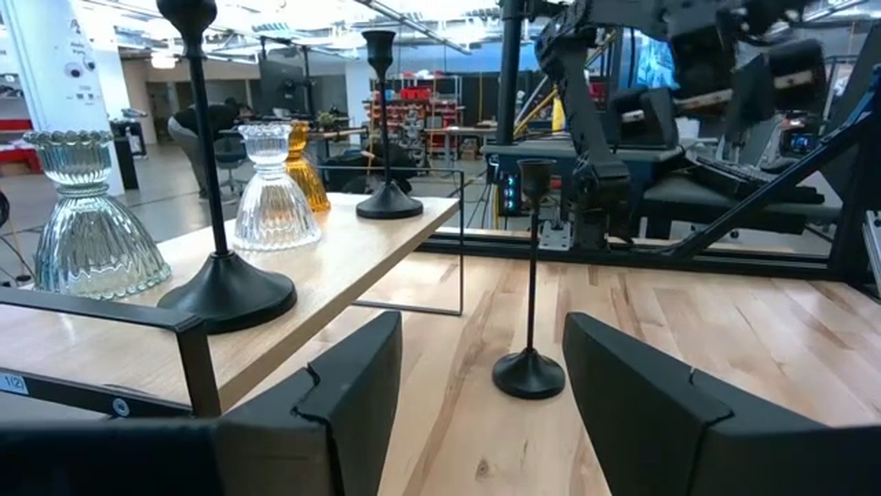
What's the z-distance of the slim black holder at 237,295 from the camera? Tell me briefly. -> Maybe 243 mm.
am i left of the slim black holder at 237,295
Write 1 for yes and 0 for no. -> 0
